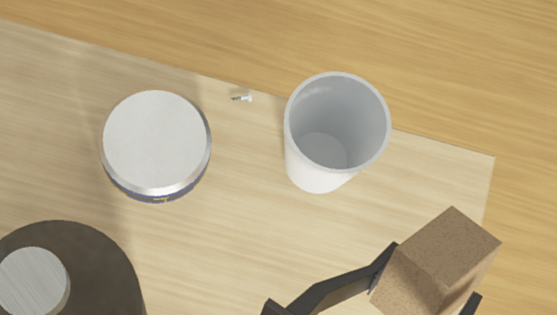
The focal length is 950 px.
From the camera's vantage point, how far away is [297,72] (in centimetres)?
146.2

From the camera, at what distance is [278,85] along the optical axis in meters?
1.453

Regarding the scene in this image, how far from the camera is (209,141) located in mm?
708

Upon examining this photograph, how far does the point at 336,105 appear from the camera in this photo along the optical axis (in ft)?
2.308

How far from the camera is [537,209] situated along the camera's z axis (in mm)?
1440

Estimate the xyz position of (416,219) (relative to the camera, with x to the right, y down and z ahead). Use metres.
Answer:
(0.107, 0.048, 0.742)

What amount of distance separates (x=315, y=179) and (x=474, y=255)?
0.137 meters

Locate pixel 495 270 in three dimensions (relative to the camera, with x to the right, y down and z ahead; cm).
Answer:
(31.5, 16.4, 140.7)

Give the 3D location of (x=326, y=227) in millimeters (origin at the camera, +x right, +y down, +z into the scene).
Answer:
(37, 54, 733)

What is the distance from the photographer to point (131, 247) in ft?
2.339

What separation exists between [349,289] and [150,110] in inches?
8.90

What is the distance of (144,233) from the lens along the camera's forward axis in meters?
0.717

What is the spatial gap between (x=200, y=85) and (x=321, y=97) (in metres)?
0.114

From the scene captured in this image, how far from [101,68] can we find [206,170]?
12.0cm

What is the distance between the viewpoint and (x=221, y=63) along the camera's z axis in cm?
145.4

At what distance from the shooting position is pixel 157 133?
70.3 centimetres
